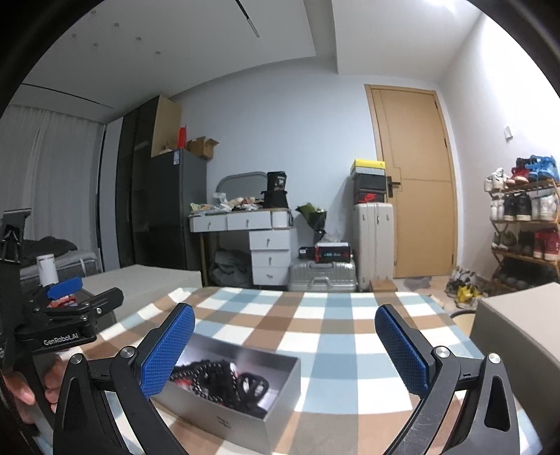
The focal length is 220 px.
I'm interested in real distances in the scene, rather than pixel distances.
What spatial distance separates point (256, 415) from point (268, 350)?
154 mm

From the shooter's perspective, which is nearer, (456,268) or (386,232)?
(386,232)

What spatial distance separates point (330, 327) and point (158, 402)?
0.33m

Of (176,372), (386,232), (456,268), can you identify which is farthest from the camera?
(456,268)

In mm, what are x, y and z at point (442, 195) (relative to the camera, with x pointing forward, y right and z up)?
(1800, 1644, 489)

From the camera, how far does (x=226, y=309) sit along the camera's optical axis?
0.49 m

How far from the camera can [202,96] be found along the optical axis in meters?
2.24

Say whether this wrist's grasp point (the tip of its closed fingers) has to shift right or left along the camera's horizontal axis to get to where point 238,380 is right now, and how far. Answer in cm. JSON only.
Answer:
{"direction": "left", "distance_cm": 5.2}

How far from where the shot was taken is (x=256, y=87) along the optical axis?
2087 mm

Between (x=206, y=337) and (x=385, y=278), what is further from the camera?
(x=385, y=278)

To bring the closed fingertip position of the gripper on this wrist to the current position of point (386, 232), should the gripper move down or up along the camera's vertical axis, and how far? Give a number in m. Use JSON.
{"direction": "up", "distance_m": 0.110}

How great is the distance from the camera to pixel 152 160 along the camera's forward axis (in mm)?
1921

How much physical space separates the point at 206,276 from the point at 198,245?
326mm

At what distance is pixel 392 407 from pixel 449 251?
2.34 meters

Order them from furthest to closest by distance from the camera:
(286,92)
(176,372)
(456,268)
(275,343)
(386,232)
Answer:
(286,92) > (456,268) > (386,232) > (275,343) > (176,372)

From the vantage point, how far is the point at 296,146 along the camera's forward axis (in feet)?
6.80

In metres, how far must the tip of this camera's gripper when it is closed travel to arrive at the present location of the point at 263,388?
0.14

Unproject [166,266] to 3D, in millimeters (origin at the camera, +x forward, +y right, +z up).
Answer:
(2012, -1259, -255)

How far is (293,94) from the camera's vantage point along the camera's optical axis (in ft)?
6.60

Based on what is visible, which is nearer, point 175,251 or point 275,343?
point 275,343

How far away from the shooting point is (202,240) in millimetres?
2023

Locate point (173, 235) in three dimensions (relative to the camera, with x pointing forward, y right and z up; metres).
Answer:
(1.925, -1.113, 0.068)

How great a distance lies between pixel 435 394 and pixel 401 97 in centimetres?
269.9

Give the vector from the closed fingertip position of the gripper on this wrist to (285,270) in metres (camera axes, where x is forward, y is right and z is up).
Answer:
(1.628, -0.007, -0.196)

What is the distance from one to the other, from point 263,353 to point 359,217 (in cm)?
147.0

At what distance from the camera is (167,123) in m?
2.13

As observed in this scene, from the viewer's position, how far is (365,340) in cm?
32.6
